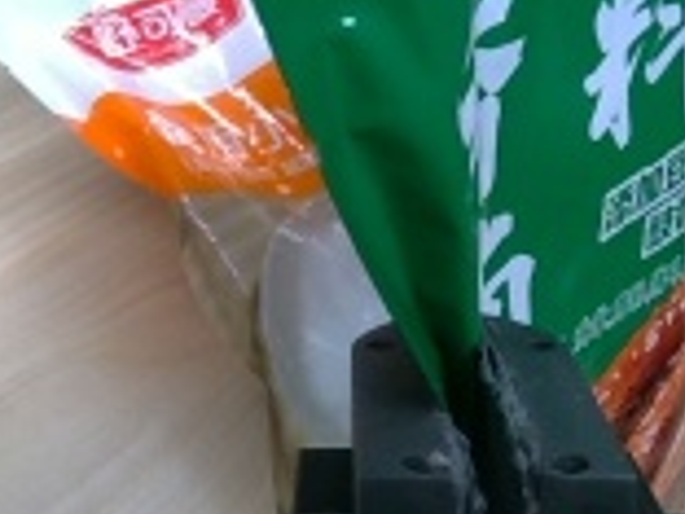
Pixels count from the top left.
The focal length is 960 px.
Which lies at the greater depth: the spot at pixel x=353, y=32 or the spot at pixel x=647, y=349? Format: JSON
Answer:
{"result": "spot at pixel x=647, y=349"}
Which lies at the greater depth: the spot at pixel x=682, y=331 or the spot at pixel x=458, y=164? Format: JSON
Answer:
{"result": "spot at pixel x=682, y=331"}
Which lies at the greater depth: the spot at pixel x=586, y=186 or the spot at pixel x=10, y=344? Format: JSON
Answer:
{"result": "spot at pixel x=10, y=344"}
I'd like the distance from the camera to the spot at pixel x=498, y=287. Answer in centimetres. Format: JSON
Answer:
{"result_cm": 11.9}
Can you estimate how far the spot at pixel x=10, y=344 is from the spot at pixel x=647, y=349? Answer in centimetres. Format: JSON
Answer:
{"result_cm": 15.1}
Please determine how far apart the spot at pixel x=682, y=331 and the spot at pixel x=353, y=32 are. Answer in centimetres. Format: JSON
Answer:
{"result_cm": 10.9}
